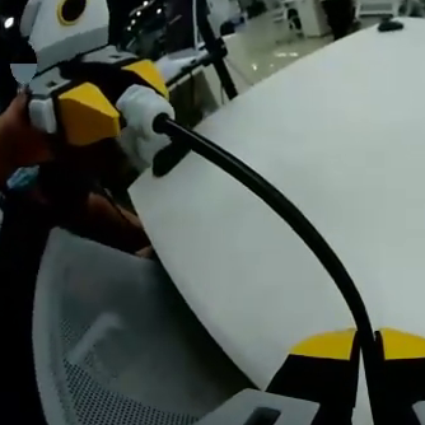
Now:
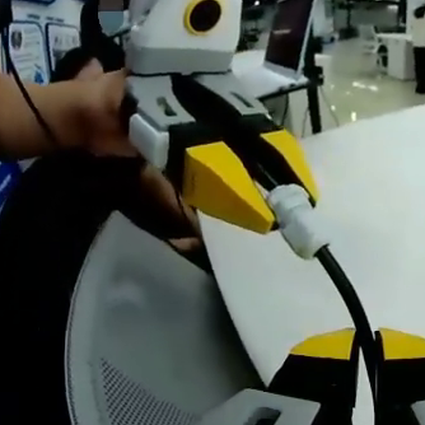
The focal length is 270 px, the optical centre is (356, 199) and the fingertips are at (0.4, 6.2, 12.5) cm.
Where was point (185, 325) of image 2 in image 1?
[138, 313]
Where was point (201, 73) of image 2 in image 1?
[83, 53]
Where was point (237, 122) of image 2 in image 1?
[105, 69]
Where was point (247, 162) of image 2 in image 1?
[106, 89]
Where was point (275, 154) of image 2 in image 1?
[131, 74]
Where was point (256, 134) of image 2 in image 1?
[118, 69]
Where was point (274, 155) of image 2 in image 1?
[130, 75]
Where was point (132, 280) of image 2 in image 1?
[81, 284]
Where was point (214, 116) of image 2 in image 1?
[87, 73]
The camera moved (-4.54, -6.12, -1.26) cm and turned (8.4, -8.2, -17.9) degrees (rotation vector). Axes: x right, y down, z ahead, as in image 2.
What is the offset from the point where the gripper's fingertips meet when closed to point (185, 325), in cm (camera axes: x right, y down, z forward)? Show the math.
Same point in image 1: (138, 313)
Lens distortion: too large to triangulate
Depth by eye ≈ 24.1 cm
Right of the camera ≈ -19.9 cm
Down from the camera ≈ 14.6 cm
From the fingertips = (right, down, depth) − fingertips = (-19.9, 14.6, 24.1) − (0.4, 6.2, 12.5) = (-20.3, 8.4, 11.6) cm
Between the fingers? no
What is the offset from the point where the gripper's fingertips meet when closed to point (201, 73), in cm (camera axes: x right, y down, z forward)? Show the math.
Same point in image 1: (83, 53)
Lens distortion: too large to triangulate
Depth by eye ≈ 14.5 cm
Right of the camera ≈ -10.4 cm
Down from the camera ≈ -8.5 cm
From the fingertips = (right, down, depth) − fingertips = (-10.4, -8.5, 14.5) − (0.4, 6.2, 12.5) = (-10.8, -14.7, 2.0) cm
Between the fingers? no
